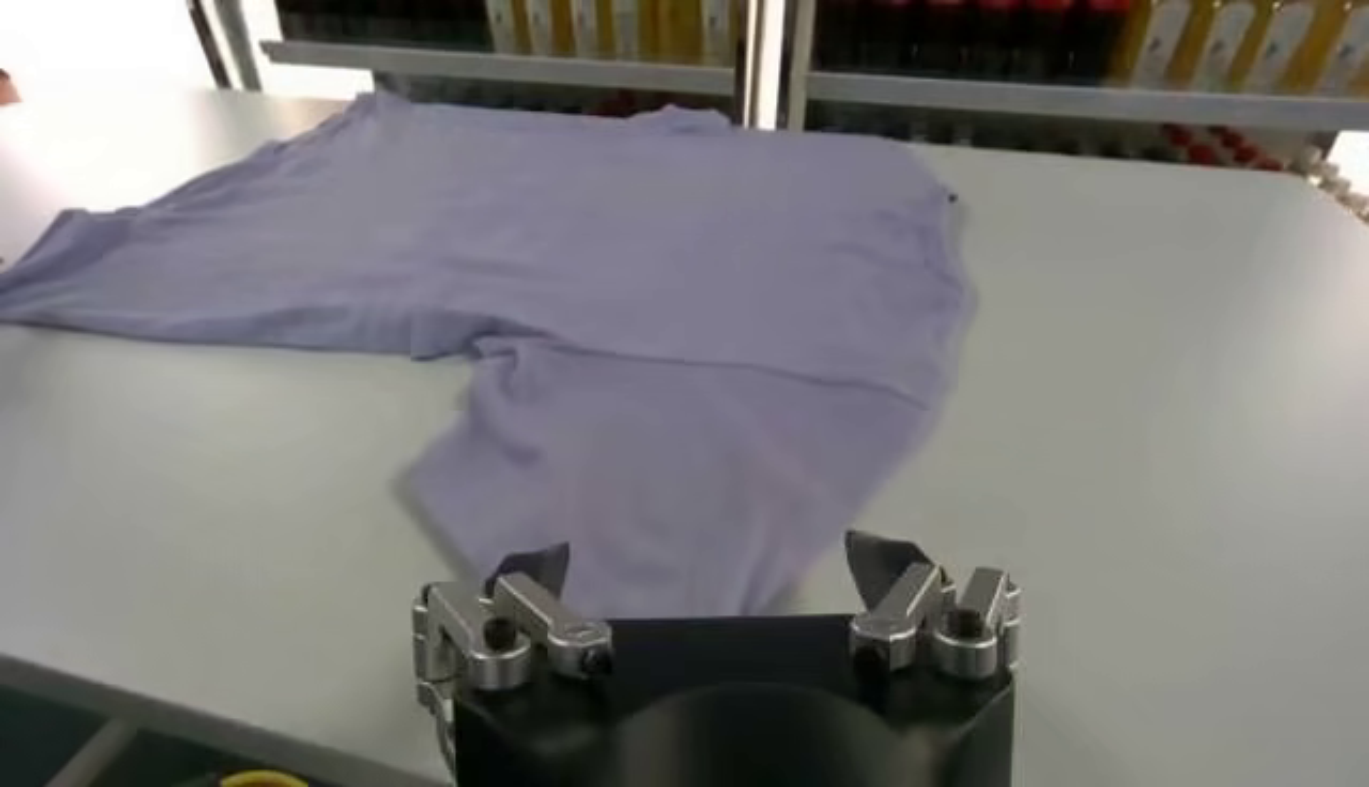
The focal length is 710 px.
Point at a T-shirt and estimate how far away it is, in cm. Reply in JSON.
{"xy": [623, 236], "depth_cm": 48.3}
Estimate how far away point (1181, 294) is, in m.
0.43
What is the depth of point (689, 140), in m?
0.63
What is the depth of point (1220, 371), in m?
0.37
